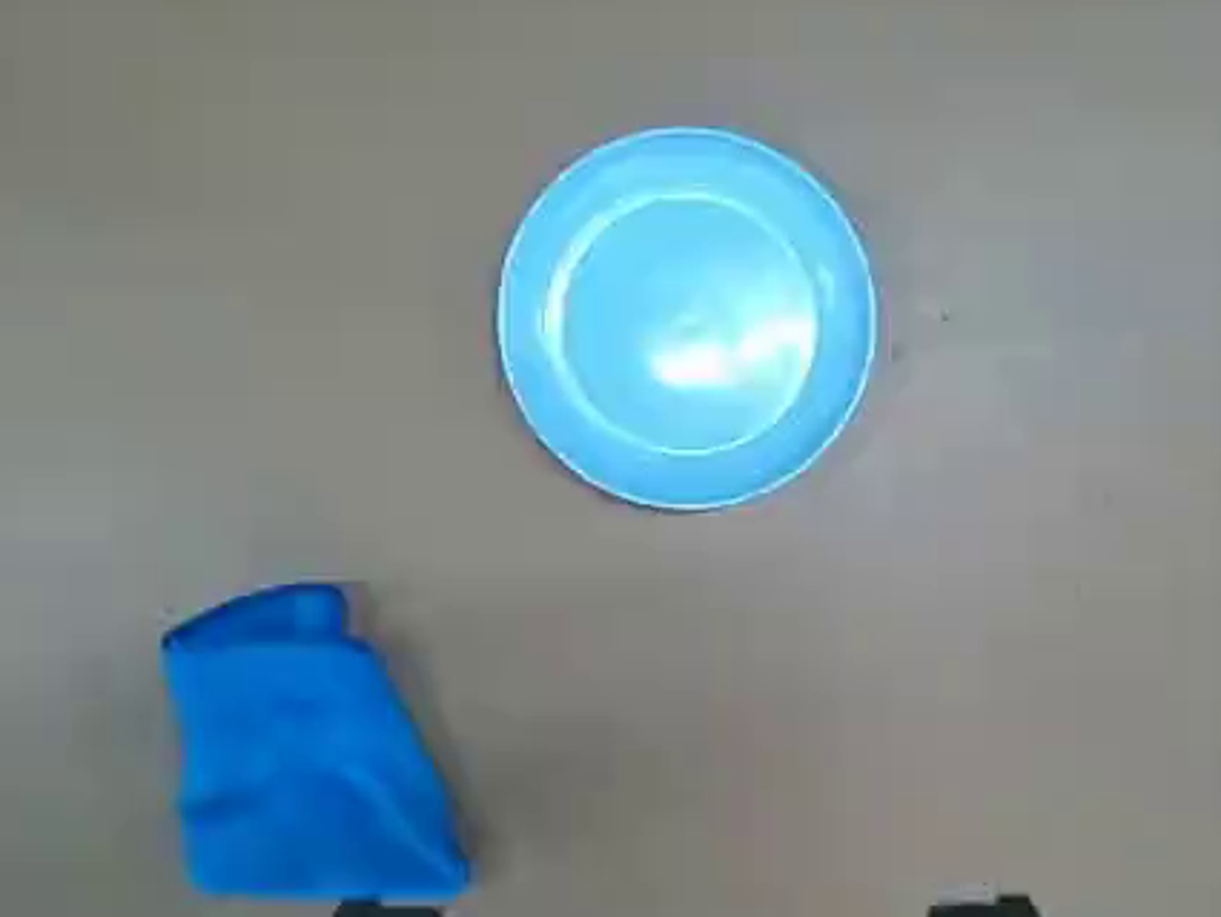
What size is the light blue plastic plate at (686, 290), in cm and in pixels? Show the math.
Physical size: about 19.7 cm
Edges: (685, 130), (685, 508)
Size in pixels = 508 - 130 = 378 px
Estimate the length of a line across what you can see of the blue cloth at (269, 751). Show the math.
Physical size: about 12.3 cm
Edges: (182, 760), (419, 736)
Size in pixels = sqrt((419 - 182)^2 + (760 - 736)^2) = 238 px
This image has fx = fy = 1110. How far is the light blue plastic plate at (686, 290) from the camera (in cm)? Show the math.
Depth = focal length * physical size / size in pixels = 1110 * 19.7 / 378 = 57.8 cm
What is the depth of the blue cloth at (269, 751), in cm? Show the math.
Depth = focal length * physical size / size in pixels = 1110 * 12.3 / 238 = 57.4 cm
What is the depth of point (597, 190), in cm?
58.3
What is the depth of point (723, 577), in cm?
62.1
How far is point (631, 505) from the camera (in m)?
0.613
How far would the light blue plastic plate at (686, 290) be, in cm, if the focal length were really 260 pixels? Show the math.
Depth = focal length * physical size / size in pixels = 260 * 19.7 / 378 = 13.6 cm
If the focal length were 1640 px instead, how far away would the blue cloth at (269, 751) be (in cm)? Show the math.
Depth = focal length * physical size / size in pixels = 1640 * 12.3 / 238 = 84.8 cm
